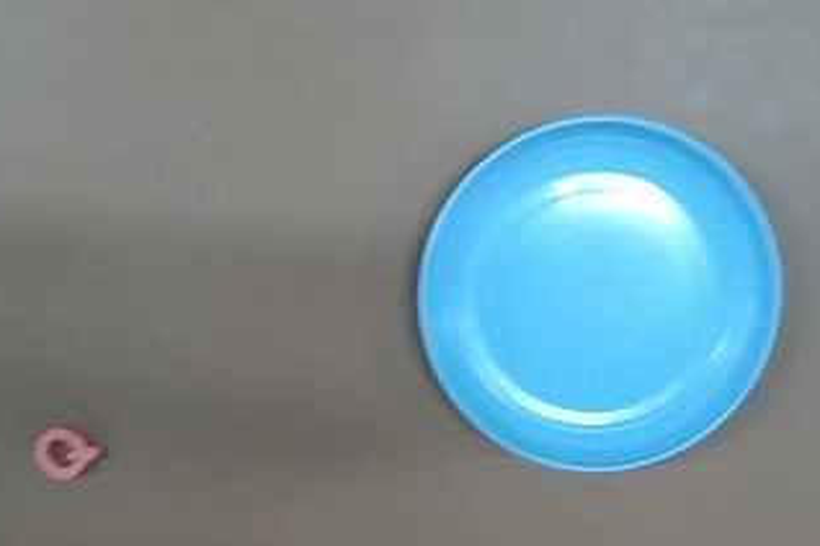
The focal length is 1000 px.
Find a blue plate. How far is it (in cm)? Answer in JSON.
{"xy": [599, 271], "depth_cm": 56.4}
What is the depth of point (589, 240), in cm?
56.0
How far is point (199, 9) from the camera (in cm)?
54.4
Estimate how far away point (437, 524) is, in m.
0.61
